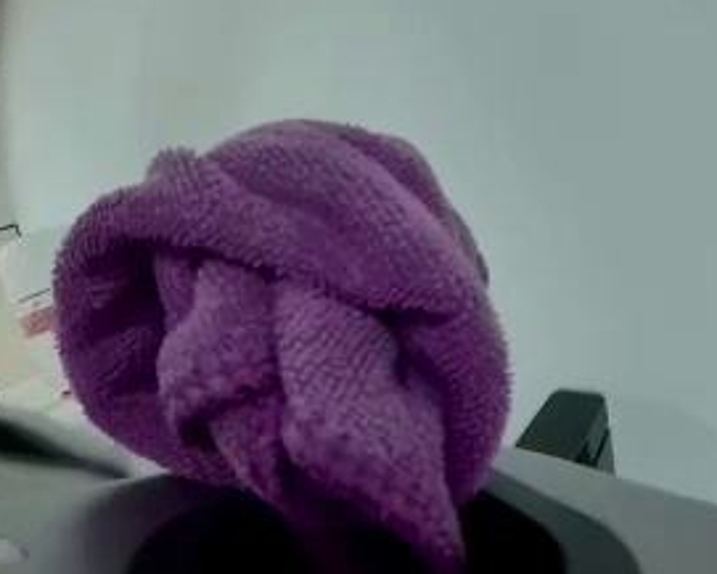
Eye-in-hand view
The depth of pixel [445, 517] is 6.5 cm.
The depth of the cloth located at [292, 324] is 6.9 cm.
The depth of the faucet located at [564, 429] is 24.2 cm.
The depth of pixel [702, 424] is 23.4 cm.
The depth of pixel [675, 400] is 24.3 cm.
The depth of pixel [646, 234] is 22.1 cm.
